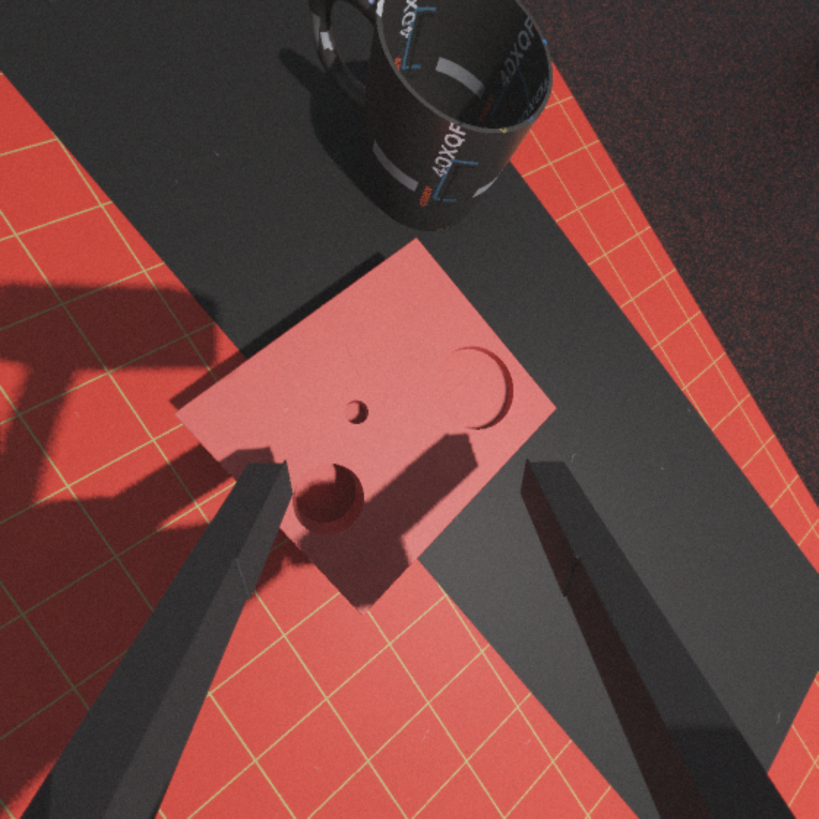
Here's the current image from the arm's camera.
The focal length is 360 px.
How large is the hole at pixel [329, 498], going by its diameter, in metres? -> 0.03
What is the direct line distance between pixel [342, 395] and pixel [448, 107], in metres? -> 0.18
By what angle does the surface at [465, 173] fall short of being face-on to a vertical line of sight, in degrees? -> 89
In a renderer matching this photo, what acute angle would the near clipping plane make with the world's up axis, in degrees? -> 73
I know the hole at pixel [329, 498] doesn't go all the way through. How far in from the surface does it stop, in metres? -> 0.03
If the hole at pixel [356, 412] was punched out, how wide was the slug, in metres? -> 0.01
